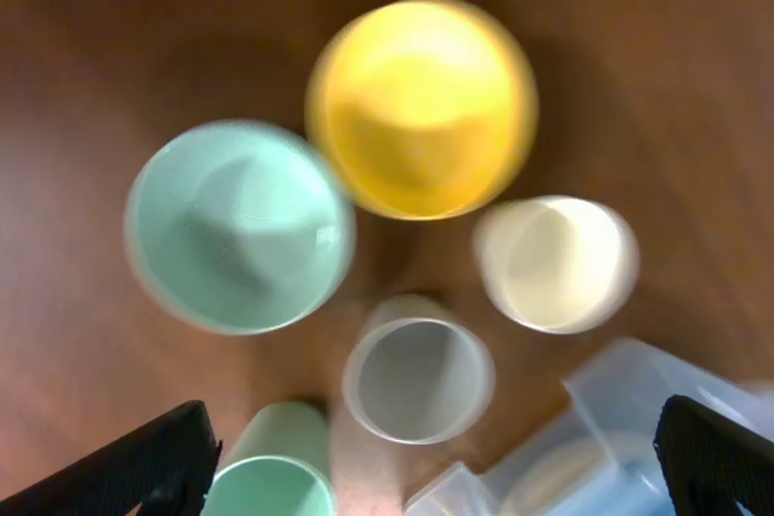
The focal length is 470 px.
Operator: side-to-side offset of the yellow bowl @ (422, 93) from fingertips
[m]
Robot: Left 0.013 metres.
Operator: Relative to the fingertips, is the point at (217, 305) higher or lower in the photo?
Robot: Higher.
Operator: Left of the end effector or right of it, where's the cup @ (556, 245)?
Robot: Right.
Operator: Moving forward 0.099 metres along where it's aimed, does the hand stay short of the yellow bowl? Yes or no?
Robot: Yes.
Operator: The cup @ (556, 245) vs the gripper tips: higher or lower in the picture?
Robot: Higher.
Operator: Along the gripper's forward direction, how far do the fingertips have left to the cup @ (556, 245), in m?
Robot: About 0.229 metres.
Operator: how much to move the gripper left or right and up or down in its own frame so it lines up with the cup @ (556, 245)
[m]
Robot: Right 0.081 metres, then down 0.064 metres.
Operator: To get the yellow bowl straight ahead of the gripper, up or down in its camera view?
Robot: Up.
